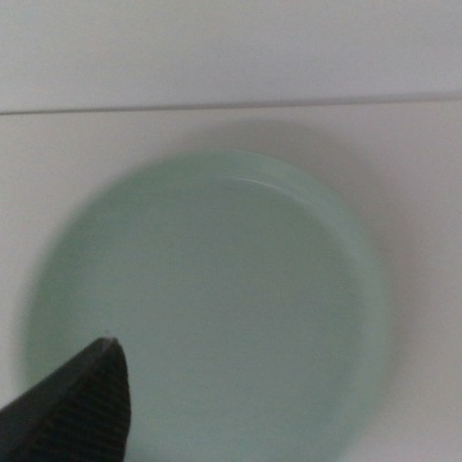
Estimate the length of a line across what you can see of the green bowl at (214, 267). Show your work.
True span ≈ 18.9 cm
Edge pixels: (30, 306), (388, 306)
Span in the image = 388 - 30 = 358 px
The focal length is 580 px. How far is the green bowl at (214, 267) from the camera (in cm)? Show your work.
Distance = focal length × true span / span in the image = 580 × 18.9 / 358 = 30.6 cm
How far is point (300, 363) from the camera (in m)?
0.30
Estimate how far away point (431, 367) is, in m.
0.29
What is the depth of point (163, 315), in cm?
30.5
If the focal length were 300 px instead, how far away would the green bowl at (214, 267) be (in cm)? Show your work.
Distance = focal length × true span / span in the image = 300 × 18.9 / 358 = 15.8 cm
